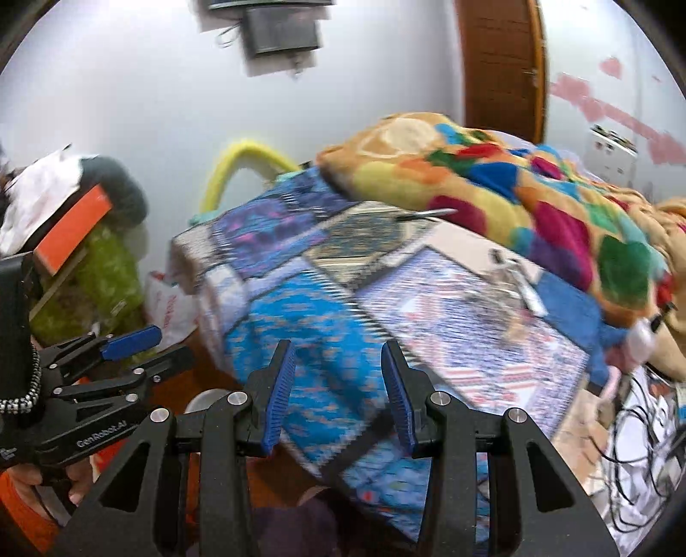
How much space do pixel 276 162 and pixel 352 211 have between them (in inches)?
33.64

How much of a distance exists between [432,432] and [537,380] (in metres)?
0.273

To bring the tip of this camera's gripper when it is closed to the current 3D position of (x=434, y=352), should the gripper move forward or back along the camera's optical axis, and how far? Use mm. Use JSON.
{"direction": "forward", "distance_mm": 160}

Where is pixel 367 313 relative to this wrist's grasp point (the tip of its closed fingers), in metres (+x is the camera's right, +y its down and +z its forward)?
(0.042, 0.003, 0.220)

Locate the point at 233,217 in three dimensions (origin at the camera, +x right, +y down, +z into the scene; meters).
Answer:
(-0.225, -0.149, 0.550)

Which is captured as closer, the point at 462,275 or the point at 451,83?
the point at 462,275

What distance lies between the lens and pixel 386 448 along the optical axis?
0.258m

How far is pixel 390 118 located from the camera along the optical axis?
0.765 metres

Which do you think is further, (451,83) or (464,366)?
(451,83)

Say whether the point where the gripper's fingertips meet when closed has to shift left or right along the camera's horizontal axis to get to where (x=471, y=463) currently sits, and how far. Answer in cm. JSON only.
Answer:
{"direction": "right", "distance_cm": 3.3}

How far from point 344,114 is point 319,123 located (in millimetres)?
210

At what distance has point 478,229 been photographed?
46.6cm

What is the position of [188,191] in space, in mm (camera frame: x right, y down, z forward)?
(-671, -426, 1027)

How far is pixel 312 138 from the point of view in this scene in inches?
53.13

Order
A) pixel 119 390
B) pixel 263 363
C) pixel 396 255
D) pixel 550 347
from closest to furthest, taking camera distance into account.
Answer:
pixel 119 390, pixel 550 347, pixel 263 363, pixel 396 255

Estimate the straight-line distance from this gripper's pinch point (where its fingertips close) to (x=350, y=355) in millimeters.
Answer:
187

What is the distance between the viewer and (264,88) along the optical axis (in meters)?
1.007

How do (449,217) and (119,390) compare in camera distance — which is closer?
(119,390)

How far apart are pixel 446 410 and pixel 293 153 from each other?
148.6 cm

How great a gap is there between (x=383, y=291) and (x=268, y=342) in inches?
7.06

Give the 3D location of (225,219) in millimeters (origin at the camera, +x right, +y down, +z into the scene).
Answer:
(-247, -148, 553)

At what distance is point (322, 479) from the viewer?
0.297m

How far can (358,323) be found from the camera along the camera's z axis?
33.9 centimetres

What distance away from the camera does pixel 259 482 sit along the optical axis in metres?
0.557

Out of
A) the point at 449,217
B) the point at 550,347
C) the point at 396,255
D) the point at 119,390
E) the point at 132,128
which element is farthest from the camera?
the point at 132,128

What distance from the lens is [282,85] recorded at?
3.468 feet

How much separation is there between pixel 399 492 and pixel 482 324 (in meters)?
0.231
